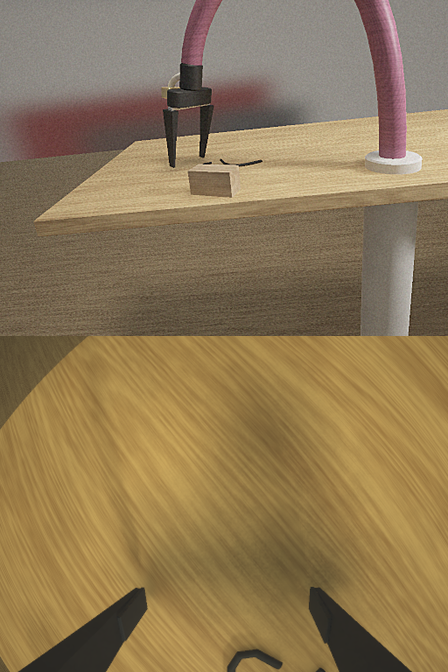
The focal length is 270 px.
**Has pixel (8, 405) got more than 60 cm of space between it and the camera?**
Yes.

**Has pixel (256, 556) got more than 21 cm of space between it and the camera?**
No.

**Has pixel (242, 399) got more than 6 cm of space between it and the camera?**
Yes.

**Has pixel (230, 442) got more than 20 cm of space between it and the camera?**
No.

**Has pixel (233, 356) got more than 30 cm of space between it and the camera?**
No.

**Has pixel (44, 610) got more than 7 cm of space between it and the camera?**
Yes.

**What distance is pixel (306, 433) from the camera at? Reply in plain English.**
Pixel (306, 433) sits about 14.6 cm away.

